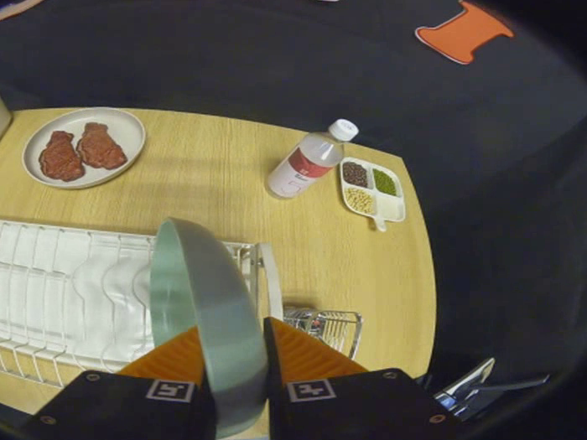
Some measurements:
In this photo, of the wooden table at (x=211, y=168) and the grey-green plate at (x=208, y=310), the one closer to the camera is the grey-green plate.
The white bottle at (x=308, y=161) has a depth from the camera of 34.2 centimeters.
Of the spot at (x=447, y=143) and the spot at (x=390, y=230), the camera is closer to the spot at (x=390, y=230).
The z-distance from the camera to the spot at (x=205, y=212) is 38.0 centimeters.
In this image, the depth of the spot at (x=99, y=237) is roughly 28.7 centimeters.
